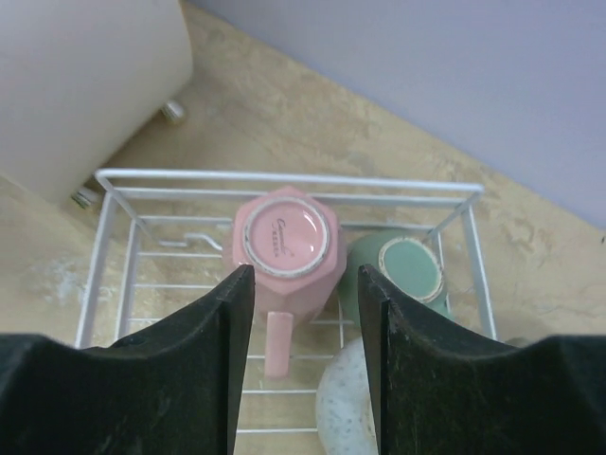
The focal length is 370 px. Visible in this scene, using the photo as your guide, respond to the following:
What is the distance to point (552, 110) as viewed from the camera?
335 millimetres

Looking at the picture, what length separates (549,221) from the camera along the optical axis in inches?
15.87

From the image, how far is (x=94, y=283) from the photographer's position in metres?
0.237

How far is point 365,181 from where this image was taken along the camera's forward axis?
23.6cm

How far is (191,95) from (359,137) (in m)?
0.197

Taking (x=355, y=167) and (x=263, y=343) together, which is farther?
(x=355, y=167)

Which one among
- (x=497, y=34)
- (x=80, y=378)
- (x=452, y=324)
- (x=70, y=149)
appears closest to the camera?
(x=80, y=378)

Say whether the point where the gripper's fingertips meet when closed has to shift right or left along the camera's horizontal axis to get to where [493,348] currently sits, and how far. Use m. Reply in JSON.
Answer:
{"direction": "right", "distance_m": 0.036}

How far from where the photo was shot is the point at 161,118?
405mm

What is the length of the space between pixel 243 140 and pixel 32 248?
229mm

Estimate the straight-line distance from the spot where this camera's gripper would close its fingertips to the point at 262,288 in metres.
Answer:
0.061

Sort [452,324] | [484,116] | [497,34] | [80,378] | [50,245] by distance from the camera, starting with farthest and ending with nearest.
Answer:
1. [484,116]
2. [50,245]
3. [497,34]
4. [452,324]
5. [80,378]

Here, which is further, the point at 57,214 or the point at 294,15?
the point at 294,15

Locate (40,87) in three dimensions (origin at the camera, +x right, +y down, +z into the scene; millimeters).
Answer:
(-158, -85, 215)

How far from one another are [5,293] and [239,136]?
0.865ft

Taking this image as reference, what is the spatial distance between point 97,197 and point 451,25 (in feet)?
1.185

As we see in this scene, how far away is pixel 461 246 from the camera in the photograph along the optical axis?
38.4 cm

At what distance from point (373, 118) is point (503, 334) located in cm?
26.8

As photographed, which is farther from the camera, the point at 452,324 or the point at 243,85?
the point at 243,85

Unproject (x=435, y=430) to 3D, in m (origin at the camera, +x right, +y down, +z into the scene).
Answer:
(0.023, 0.036, 0.067)

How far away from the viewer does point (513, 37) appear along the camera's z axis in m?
0.304

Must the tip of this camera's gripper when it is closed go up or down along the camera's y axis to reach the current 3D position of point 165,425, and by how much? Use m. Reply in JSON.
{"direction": "down", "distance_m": 0.017}

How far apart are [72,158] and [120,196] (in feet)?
0.153

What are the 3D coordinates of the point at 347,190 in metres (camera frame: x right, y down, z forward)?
(0.041, -0.045, 0.394)

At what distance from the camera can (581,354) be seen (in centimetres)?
3.4

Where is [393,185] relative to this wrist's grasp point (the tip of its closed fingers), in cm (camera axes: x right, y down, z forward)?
(5.5, -4.6, 9.0)

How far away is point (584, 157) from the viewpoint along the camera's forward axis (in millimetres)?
354
